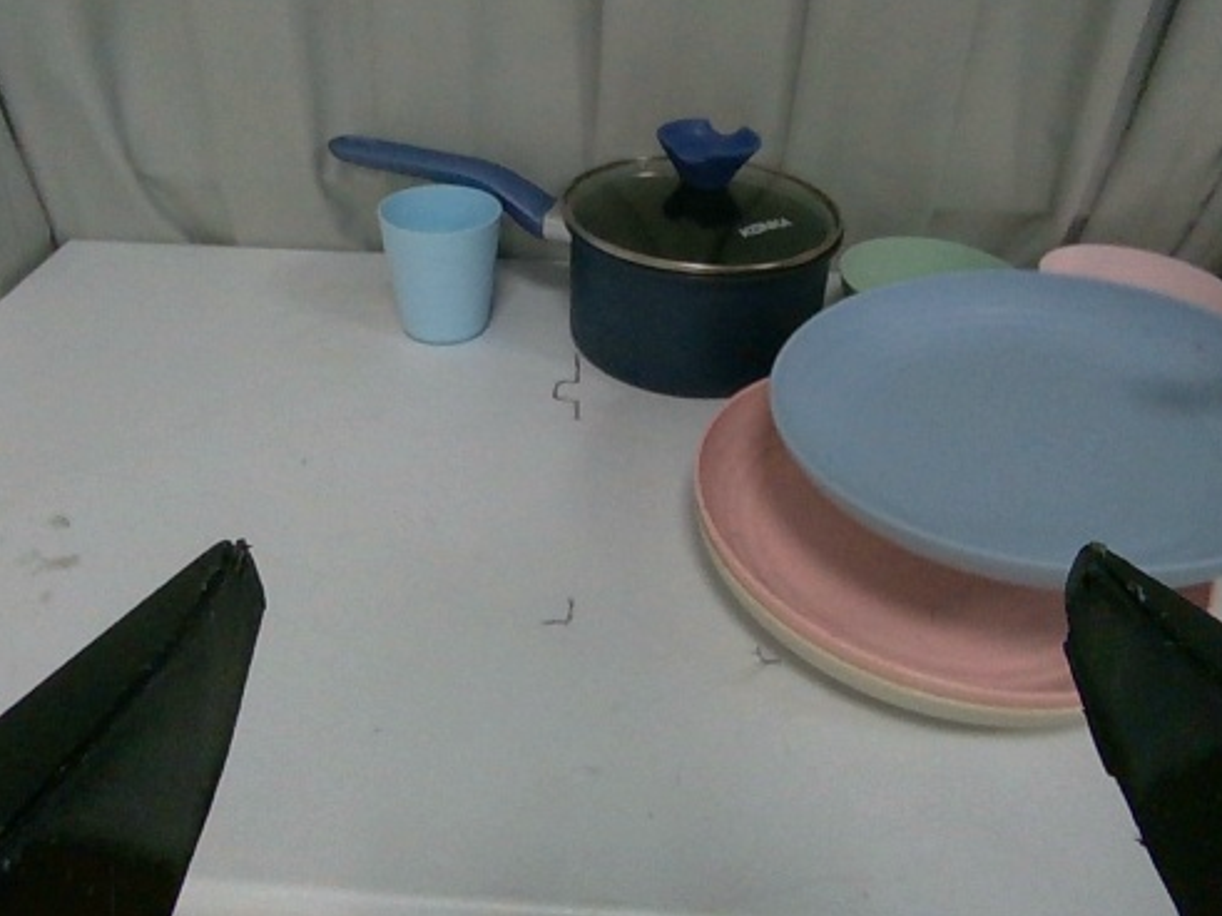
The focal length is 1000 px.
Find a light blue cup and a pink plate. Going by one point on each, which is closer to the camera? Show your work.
Light blue cup: pixel (434, 309), depth ≈ 61.7 cm
Pink plate: pixel (942, 640), depth ≈ 41.4 cm
Compare the depths: 41.4 < 61.7
Answer: pink plate
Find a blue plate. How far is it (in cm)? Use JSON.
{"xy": [1004, 416], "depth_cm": 44.1}
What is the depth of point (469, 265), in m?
0.603
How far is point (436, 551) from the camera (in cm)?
47.1
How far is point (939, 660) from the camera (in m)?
0.405
